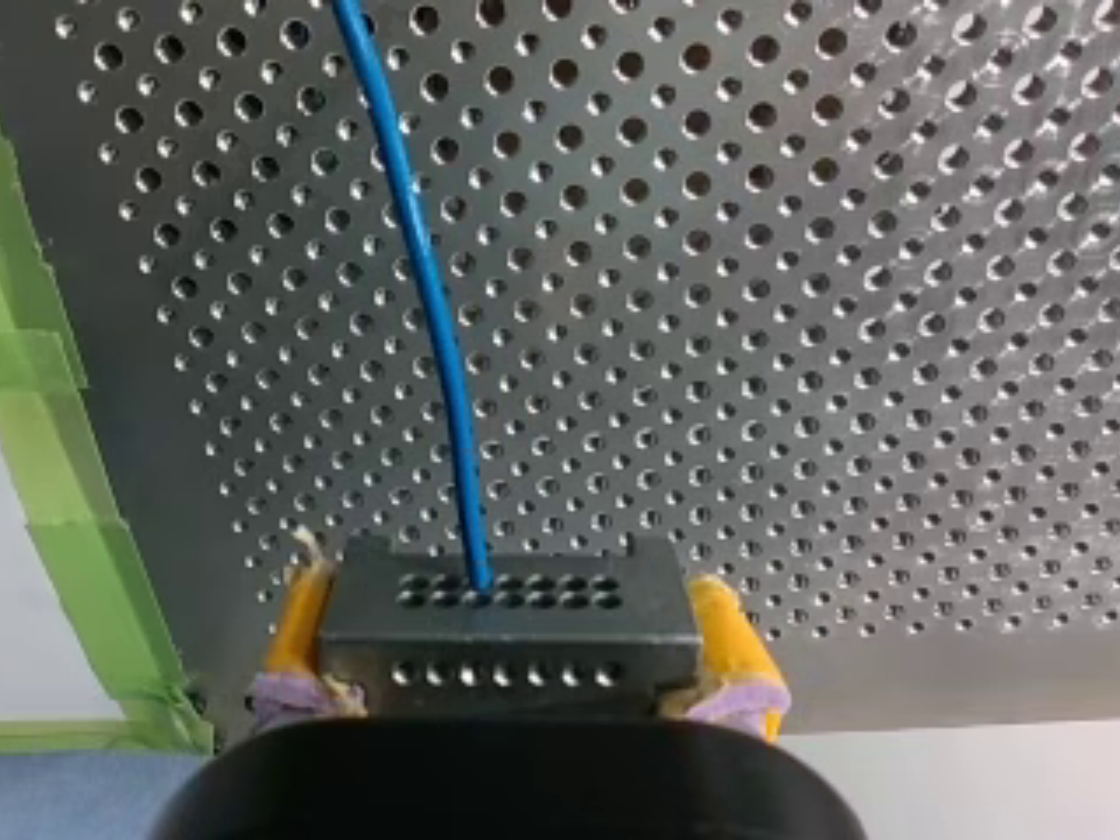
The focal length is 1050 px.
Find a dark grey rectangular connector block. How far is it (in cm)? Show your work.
Position in the image: (579, 638)
Opposite edges: (323, 626), (694, 626)
Span in the image = 694 - 323 = 371 px
Real span ≈ 4.4 cm
Depth = focal length · real span / span in the image = 1050 · 4.4 / 371 = 12.5 cm
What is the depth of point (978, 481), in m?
0.41
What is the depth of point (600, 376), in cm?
38.8
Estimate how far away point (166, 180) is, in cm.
35.1
